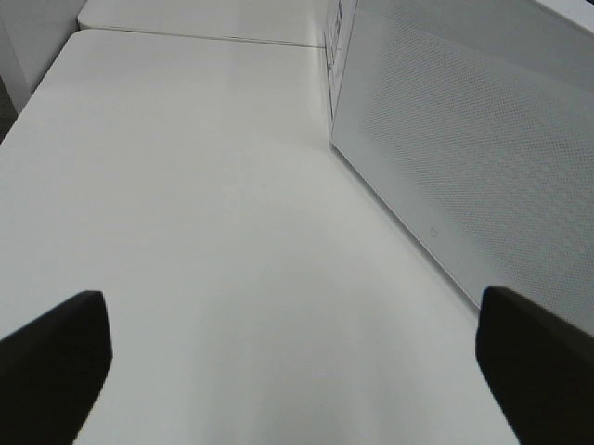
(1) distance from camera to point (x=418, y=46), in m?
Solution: 0.374 meters.
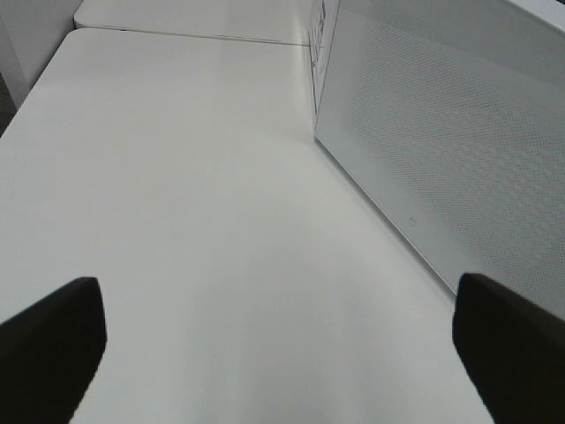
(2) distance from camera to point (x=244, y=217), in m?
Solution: 0.446 meters.
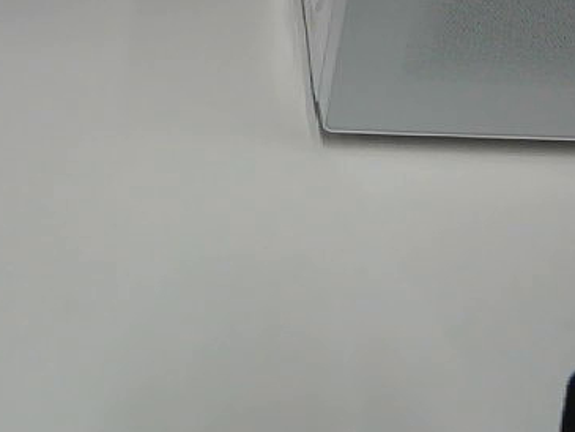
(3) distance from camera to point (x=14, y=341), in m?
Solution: 0.397 meters.
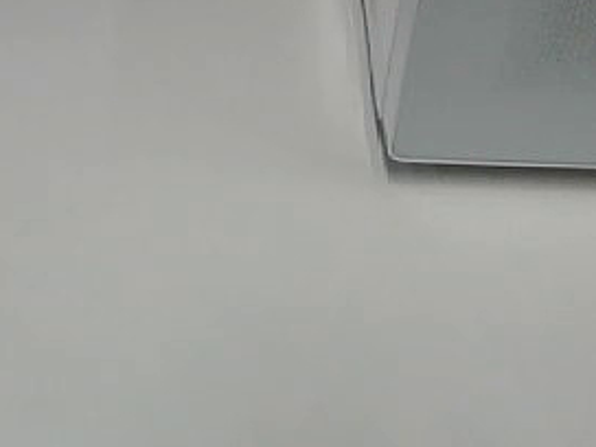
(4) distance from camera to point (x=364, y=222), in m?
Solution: 0.503 meters.
